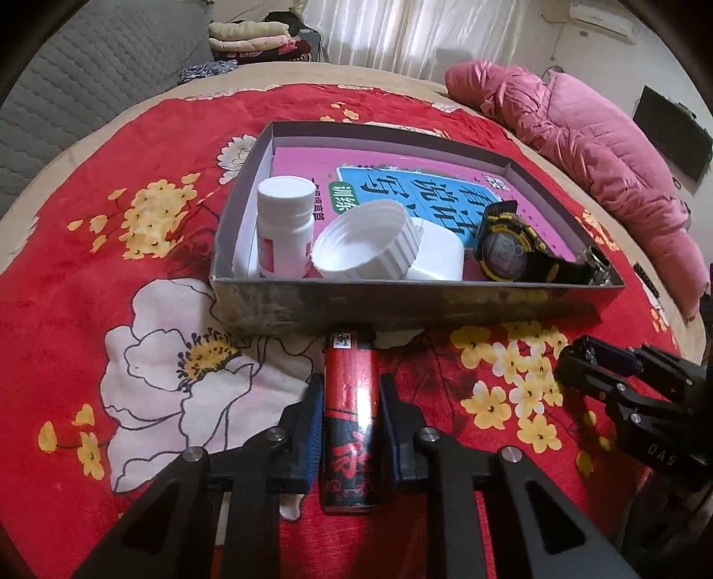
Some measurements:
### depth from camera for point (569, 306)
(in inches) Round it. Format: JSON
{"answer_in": 6}

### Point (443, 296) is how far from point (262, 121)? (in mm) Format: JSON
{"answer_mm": 316}

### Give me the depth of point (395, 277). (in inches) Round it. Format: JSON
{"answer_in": 4}

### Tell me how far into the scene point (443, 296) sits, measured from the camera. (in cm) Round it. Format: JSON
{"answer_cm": 11}

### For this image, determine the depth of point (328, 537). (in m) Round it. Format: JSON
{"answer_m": 0.07}

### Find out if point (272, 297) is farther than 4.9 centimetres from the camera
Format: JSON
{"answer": true}

